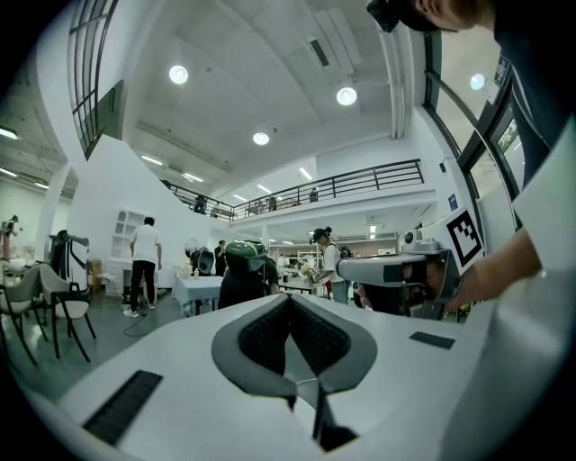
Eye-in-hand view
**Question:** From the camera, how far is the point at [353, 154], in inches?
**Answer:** about 217.7 in

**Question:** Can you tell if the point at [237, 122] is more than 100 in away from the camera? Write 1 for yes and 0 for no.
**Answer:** 1

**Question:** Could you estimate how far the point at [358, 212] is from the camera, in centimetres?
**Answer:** about 459.8 cm

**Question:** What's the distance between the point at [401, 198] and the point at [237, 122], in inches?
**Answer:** about 312.4 in

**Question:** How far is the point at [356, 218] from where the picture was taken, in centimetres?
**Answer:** about 538.1 cm

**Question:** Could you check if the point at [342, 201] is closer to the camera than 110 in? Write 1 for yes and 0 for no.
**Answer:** 0

